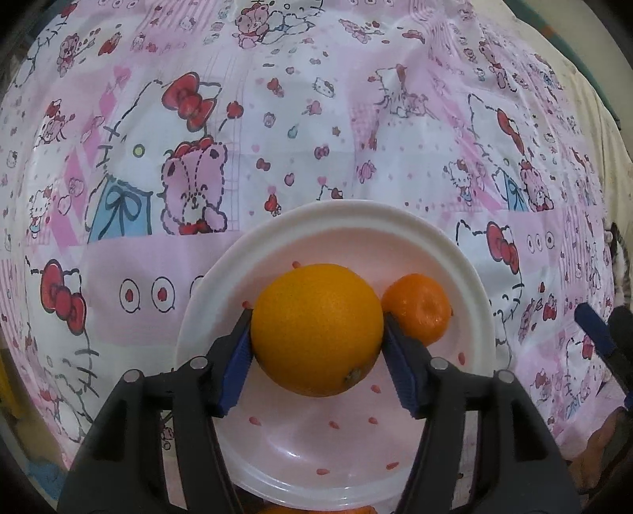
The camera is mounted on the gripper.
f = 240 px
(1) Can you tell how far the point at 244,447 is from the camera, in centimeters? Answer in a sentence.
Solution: Along the camera's viewing axis, the point at 244,447 is 10.3 cm out.
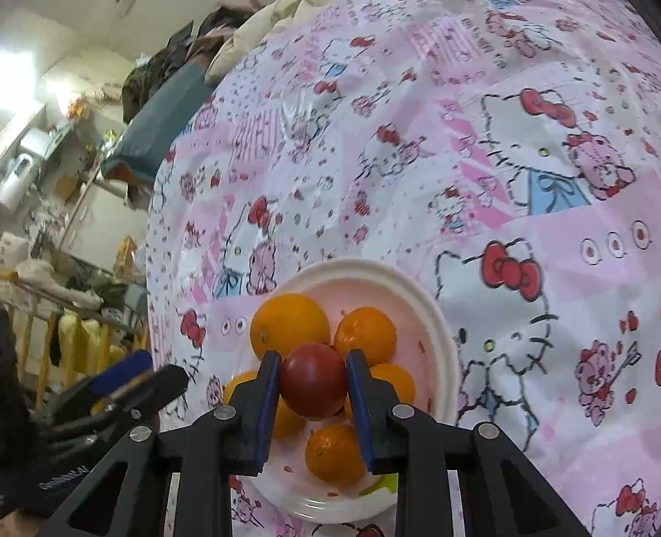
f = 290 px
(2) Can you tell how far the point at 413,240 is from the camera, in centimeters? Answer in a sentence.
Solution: Along the camera's viewing axis, the point at 413,240 is 20.6 cm out.
